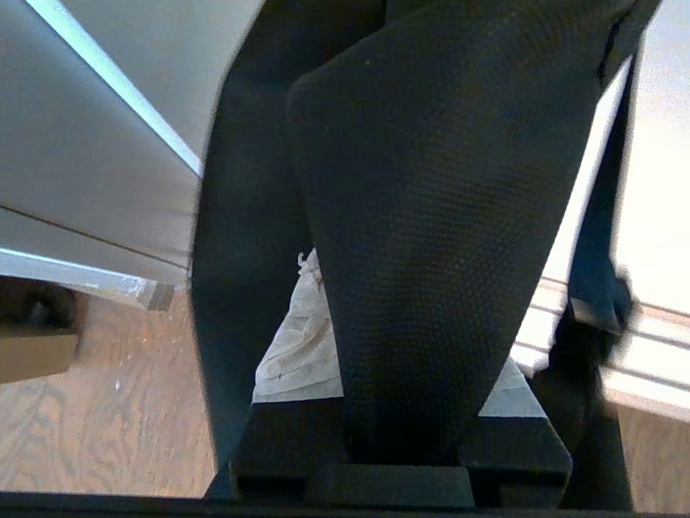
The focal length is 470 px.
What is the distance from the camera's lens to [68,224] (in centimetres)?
27.9

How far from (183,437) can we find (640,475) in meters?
0.534

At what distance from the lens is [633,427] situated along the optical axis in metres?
0.549

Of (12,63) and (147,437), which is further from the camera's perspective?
(147,437)

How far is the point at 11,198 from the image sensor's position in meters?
0.230

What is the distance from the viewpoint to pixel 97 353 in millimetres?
540

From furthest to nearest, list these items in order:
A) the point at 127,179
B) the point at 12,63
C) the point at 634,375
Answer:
the point at 634,375
the point at 127,179
the point at 12,63

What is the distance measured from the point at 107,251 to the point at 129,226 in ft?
0.077

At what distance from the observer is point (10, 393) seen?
1.743 ft

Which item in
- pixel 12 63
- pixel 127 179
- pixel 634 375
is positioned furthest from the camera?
pixel 634 375

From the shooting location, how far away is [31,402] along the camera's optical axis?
53.0 cm

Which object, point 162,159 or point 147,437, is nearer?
point 162,159

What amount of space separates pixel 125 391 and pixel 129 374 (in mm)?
19

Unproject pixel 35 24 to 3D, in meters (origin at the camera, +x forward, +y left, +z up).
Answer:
(0.200, 0.135, 0.102)

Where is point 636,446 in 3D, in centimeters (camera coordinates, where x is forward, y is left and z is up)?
(54.6, -34.3, -22.1)

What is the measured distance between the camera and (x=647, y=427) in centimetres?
54.6

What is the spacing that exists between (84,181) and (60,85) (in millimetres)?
63

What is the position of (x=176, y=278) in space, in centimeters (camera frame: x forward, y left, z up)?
(45.3, 16.5, -1.9)

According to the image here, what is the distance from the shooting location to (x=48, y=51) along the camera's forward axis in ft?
0.696

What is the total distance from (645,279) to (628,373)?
0.324 ft

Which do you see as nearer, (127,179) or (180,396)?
(127,179)

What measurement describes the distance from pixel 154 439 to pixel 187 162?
337mm

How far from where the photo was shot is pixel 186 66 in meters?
0.301
